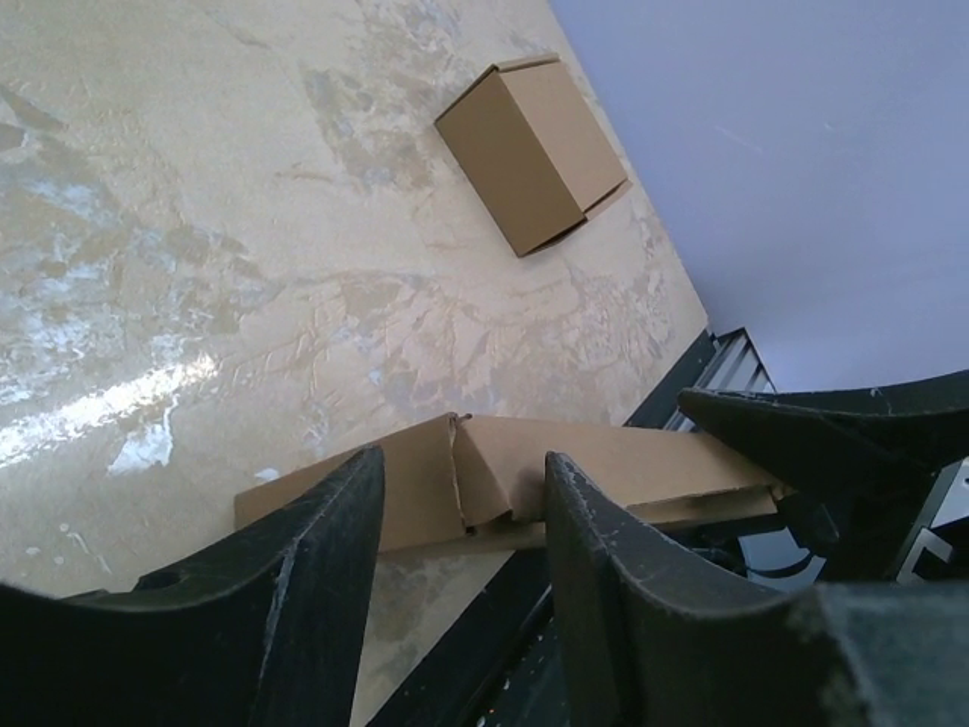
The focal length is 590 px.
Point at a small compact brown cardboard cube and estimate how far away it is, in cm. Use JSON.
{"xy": [523, 135], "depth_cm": 37.7}
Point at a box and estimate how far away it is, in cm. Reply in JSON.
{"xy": [465, 476], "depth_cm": 15.3}
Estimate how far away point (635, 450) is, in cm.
19.9
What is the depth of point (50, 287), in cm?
21.0
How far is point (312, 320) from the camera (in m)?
0.285
